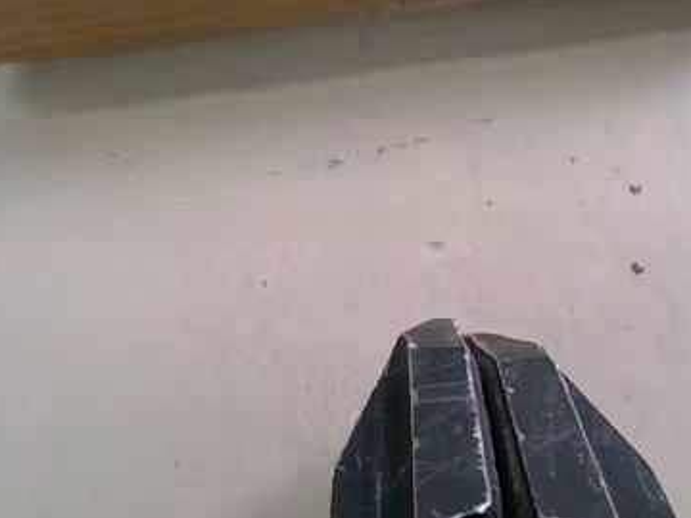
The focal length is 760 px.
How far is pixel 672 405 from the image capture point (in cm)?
12.1

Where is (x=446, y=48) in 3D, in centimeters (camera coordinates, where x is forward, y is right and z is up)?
(15.6, 2.1, 4.2)

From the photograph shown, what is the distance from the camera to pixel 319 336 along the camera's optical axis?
0.130m

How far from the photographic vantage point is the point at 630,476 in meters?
0.064

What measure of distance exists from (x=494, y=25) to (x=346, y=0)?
0.106 ft

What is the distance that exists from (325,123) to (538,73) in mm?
44

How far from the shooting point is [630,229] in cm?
13.6

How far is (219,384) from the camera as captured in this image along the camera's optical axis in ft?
0.415

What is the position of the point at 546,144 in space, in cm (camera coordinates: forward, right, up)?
(14.5, 3.9, 2.2)

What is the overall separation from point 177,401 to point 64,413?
0.059 feet

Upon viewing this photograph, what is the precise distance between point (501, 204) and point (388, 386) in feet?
0.231

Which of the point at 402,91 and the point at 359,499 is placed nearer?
the point at 359,499

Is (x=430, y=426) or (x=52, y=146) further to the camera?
(x=52, y=146)

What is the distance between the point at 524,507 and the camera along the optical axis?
6.1cm

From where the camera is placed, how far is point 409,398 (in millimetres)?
72

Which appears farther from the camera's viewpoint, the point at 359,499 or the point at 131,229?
the point at 131,229

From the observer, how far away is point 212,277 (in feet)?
0.444

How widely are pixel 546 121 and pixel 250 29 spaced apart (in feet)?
0.194

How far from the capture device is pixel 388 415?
0.073 meters

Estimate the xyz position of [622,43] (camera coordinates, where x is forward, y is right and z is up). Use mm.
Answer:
(155, 57, 44)

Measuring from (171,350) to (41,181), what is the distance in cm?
4.3
